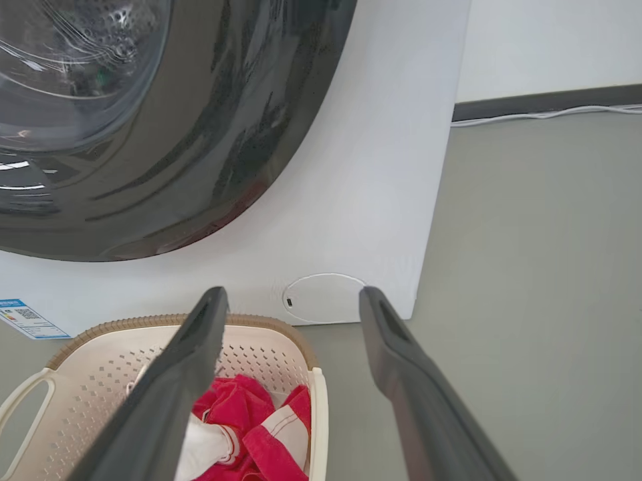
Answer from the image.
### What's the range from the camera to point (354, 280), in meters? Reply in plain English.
Point (354, 280) has a depth from the camera of 0.424 m.

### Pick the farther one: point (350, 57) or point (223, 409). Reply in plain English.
Checking point (350, 57) against point (223, 409), the farther from the camera turns out to be point (223, 409).

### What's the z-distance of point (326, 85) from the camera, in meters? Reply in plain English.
The estimated depth of point (326, 85) from the camera is 0.223 m.

